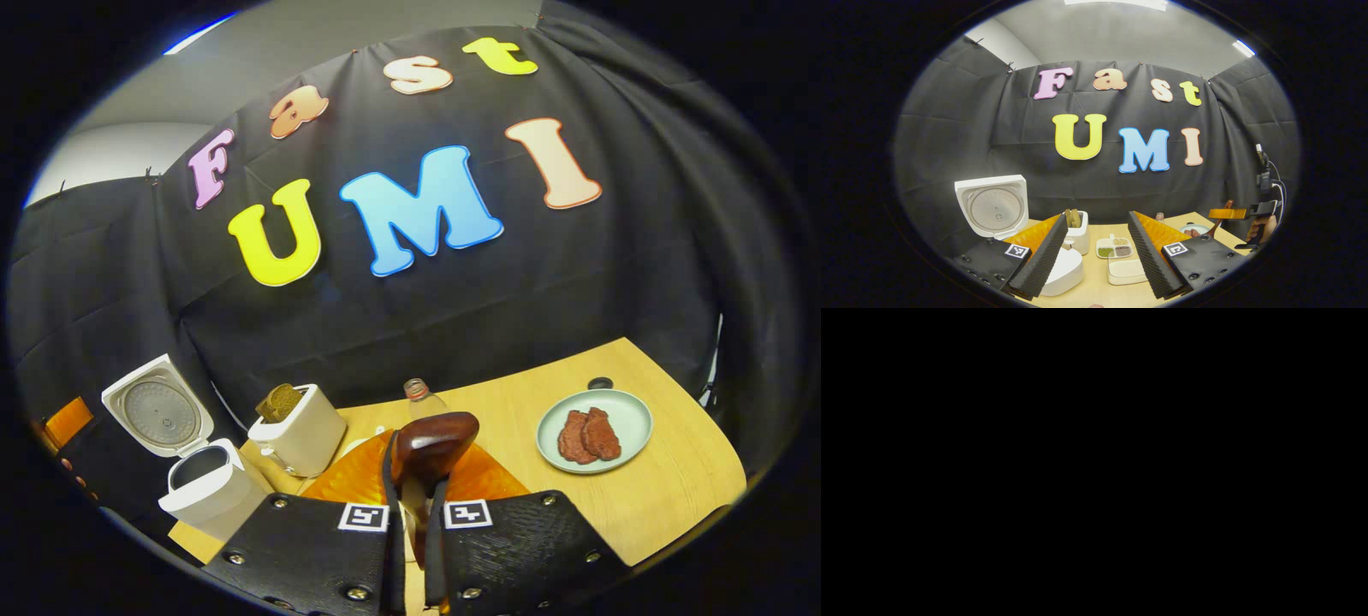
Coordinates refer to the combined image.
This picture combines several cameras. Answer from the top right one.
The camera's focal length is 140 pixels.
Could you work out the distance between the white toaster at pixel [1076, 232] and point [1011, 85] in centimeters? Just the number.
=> 132.3
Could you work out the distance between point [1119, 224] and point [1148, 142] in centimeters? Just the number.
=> 67.8
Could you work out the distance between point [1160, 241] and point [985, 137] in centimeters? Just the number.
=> 112.6
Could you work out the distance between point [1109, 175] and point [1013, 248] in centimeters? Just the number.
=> 81.9
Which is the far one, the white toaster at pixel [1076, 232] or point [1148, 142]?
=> point [1148, 142]
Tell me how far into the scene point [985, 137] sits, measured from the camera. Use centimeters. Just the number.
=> 76.2
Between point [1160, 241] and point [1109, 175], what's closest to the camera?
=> point [1160, 241]
